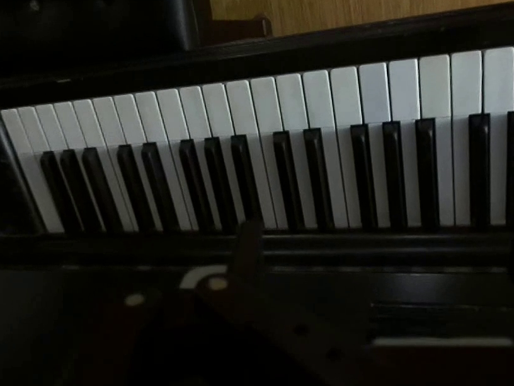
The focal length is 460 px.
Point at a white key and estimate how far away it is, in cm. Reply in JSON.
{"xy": [500, 57], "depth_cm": 34.1}
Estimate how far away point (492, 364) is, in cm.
9.0
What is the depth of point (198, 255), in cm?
44.9
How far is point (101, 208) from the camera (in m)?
0.49
